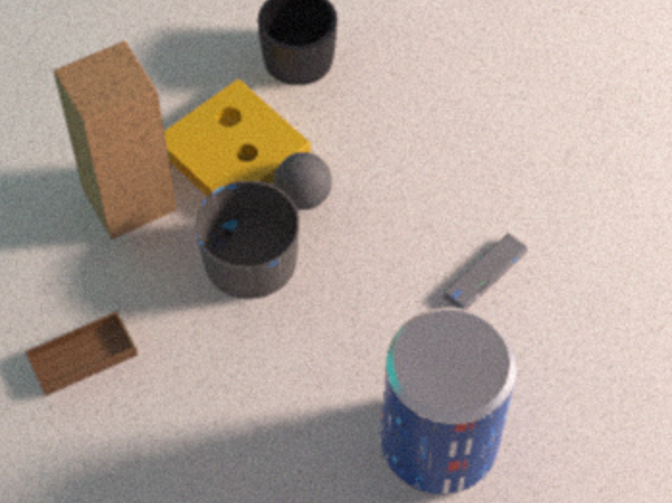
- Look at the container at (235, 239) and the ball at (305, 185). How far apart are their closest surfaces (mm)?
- approximately 9 millimeters
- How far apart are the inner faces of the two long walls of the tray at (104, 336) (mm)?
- approximately 28 millimeters
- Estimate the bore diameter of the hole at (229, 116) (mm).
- approximately 18 millimeters
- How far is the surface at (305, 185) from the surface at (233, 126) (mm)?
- approximately 92 millimeters
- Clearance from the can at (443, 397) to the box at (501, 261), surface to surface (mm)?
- approximately 58 millimeters
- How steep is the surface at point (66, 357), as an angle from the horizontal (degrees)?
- approximately 0°
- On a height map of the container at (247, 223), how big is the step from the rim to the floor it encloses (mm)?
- approximately 38 millimeters
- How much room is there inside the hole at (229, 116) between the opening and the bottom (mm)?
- approximately 8 millimeters
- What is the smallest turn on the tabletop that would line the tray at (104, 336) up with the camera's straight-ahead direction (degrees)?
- approximately 62°
